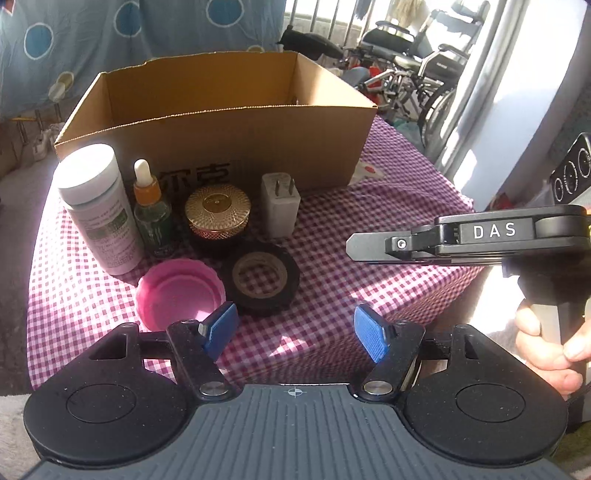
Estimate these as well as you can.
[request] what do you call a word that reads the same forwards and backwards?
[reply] it's called a palindrome.
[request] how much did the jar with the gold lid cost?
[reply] i can't tell what it cost from a photo.
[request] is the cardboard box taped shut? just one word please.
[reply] no
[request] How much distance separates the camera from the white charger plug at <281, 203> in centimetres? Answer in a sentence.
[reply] That's 22.1 centimetres.
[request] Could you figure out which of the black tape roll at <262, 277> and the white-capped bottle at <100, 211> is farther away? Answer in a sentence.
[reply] The more distant is the black tape roll.
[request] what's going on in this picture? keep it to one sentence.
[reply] a gripper with blue-tipped fingers is in front of a checkered cloth holding an open cardboard box, a few bottles, a jar, a charger, a roll of tape and a pink round item, while a hand holds another device on the right.
